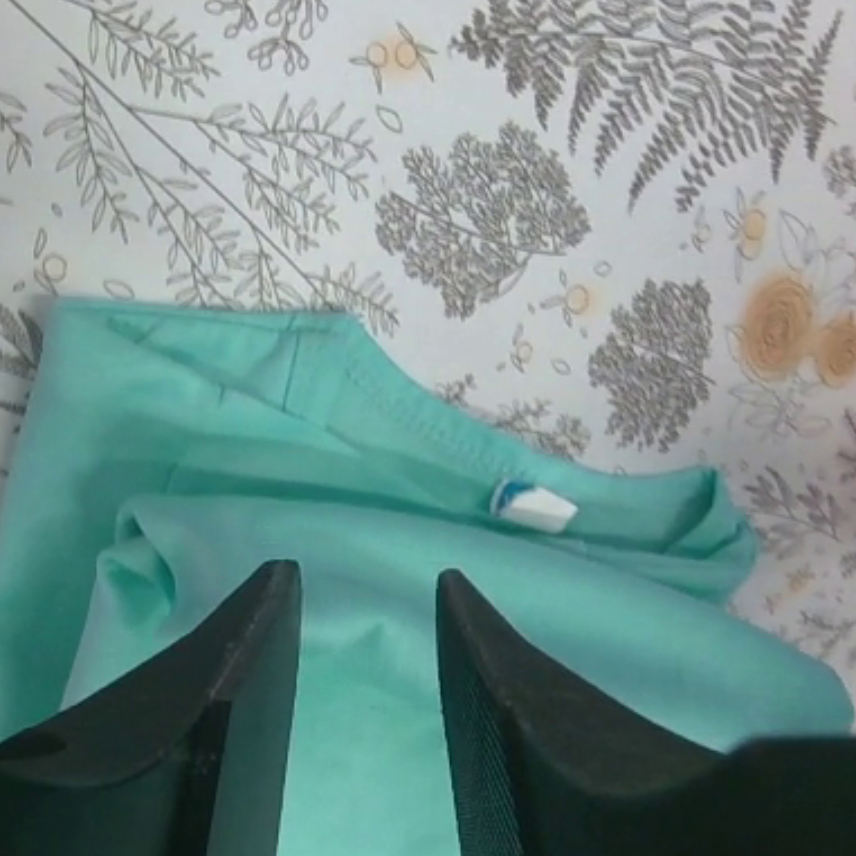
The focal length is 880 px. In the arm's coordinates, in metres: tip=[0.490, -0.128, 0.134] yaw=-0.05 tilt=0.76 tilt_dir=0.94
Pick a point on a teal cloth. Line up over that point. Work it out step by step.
Teal cloth: pixel (198, 448)
Spot straight below the gripper: (186, 458)
Gap right in the picture ≈ 0.004 m
Gap up in the picture ≈ 0.002 m
Picture right, in the arm's axes = (cos(yaw), sin(yaw)) = (cos(-0.05), sin(-0.05)) = (0.999, -0.050)
Picture up, in the arm's axes = (-sin(yaw), cos(yaw)) = (0.050, 0.999)
Move = gap right · picture right + gap up · picture up = 0.004 · (0.999, -0.050) + 0.002 · (0.050, 0.999) = (0.004, 0.002) m
Goal = tip + move = (0.490, -0.128) + (0.004, 0.002) = (0.494, -0.126) m
Length of the move = √(0.004² + 0.002²) = 0.004 m
Lined up to begin with (within 0.02 m)? 0.004 < 0.02, so yes
